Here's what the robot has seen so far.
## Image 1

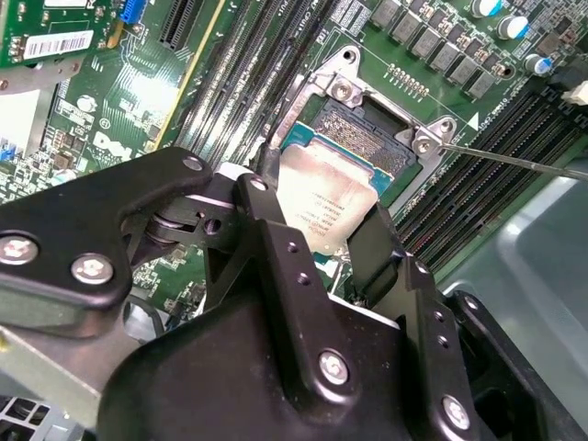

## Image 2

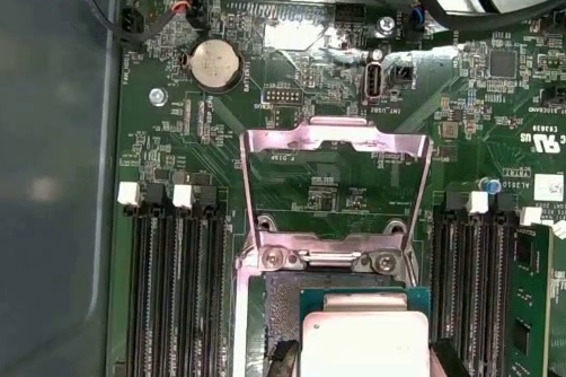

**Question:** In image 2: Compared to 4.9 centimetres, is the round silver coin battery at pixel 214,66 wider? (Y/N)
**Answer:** N

